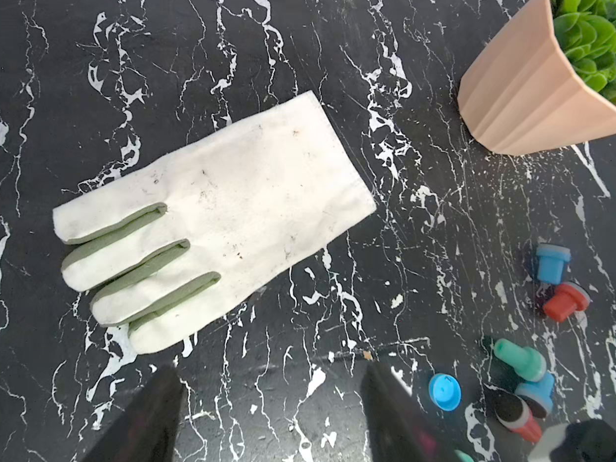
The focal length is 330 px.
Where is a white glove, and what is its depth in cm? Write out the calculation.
Location: (215, 218)
Endpoints: (84, 290), (351, 163)
Apparent size = √((351 − 84)² + (290 − 163)²) = 296 px
Real size ≈ 24.8 cm
Depth = focal length × real size / apparent size = 330 × 24.8 / 296 = 27.6 cm
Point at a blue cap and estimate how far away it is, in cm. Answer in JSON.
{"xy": [445, 389], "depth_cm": 29.1}
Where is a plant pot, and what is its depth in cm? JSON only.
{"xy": [528, 105], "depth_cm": 28.0}
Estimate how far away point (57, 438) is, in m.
0.238
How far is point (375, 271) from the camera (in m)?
0.308
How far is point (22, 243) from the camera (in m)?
0.262
